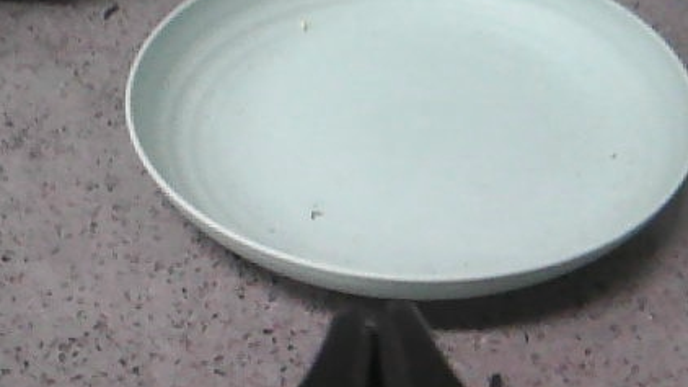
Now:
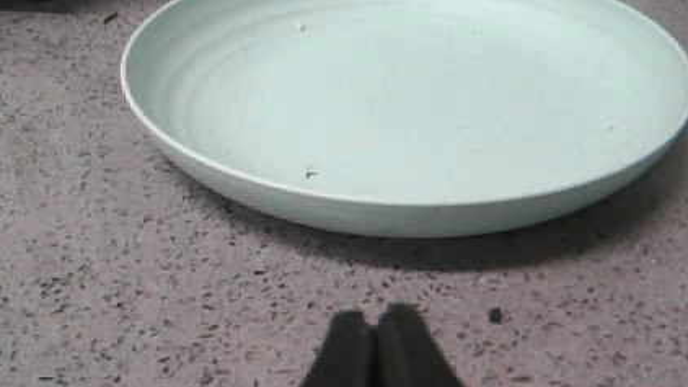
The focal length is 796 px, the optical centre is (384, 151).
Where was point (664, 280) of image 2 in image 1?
[659, 340]
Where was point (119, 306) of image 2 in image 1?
[135, 371]
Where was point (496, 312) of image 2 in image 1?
[496, 379]
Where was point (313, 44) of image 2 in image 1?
[317, 48]
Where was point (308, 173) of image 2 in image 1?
[313, 213]
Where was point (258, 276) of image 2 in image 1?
[267, 336]
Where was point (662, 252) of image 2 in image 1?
[658, 306]
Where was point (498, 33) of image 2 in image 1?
[504, 34]
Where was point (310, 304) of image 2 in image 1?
hidden
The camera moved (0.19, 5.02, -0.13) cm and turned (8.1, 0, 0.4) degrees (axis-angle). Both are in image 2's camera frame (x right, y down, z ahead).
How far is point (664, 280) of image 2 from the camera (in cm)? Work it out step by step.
Match in image 1: (659, 340)
Lens distortion: small
Without the rotation = (659, 340) rotated by (-8.1, 0, -0.4) degrees = (673, 462)
Disparity in y = 462 − 280 = 182 px
Pixels from centre = 462 − 151 = 311 px
Depth = (focal length × move down − pixels from centre × move ahead) ÷ disparity = (796 × 5.02 − 311 × (-0.13)) ÷ 182 = (3995.92 − (-40.43)) ÷ 182 = 4036.35 ÷ 182 = 22.2 cm
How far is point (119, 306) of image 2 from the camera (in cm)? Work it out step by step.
Match in image 1: (135, 371)
Lens distortion: small
Without the rotation = (135, 371) rotated by (-8.1, 0, -0.4) degrees = (124, 500)
Disparity in y = 500 − 306 = 194 px
Pixels from centre = 500 − 151 = 349 px
Depth = (focal length × move down − pixels from centre × move ahead) ÷ disparity = (796 × 5.02 − 349 × (-0.13)) ÷ 194 = (3995.92 − (-45.37)) ÷ 194 = 4041.29 ÷ 194 = 20.8 cm
